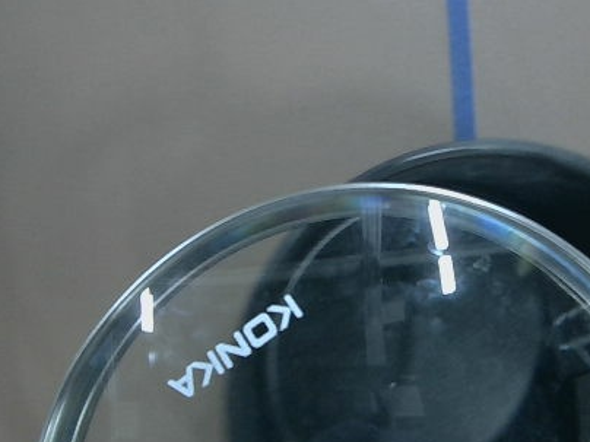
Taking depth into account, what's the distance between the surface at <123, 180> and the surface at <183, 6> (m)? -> approx. 0.080 m
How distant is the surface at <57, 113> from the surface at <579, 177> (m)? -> approx. 0.221 m
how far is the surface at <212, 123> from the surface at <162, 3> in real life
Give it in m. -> approx. 0.057 m
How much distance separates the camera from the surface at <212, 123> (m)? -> approx. 0.318 m
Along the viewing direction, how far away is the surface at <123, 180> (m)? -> approx. 0.318 m
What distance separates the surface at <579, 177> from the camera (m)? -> approx. 0.281 m
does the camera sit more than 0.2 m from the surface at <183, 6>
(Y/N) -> Y
